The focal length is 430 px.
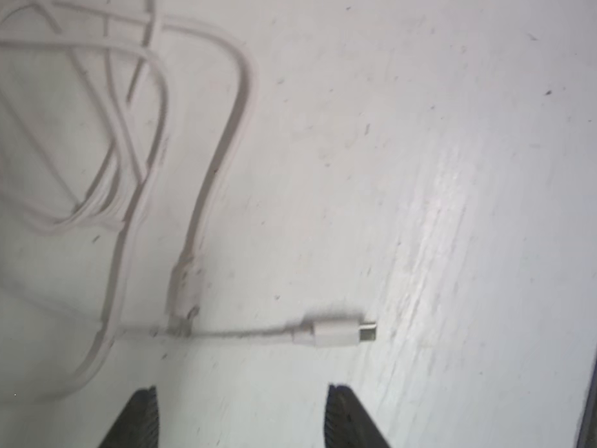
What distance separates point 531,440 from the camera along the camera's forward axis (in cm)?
19.4

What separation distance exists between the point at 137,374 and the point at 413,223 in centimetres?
12.5

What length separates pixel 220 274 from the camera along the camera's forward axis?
17.7cm

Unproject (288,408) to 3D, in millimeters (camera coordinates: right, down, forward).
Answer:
(-6, 66, 181)

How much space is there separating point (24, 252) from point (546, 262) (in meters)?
0.213

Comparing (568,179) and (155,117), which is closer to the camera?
(155,117)

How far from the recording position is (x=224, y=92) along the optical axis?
0.582 ft

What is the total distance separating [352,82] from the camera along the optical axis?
18.5 cm

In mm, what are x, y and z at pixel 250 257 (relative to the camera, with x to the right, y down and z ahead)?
(-21, 12, 179)

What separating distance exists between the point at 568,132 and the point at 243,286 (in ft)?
0.493

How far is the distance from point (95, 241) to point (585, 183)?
20.5 cm

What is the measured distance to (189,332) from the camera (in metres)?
0.176

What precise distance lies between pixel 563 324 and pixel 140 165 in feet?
0.597

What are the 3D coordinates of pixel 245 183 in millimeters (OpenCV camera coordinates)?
(-23, -16, 179)

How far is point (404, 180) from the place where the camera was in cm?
18.8

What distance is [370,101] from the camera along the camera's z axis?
0.186 m

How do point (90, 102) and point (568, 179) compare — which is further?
point (568, 179)

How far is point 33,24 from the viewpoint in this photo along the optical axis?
0.544ft

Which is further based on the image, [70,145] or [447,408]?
[447,408]

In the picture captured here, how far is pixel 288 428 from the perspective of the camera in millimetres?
181

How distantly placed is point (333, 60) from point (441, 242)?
0.084 m
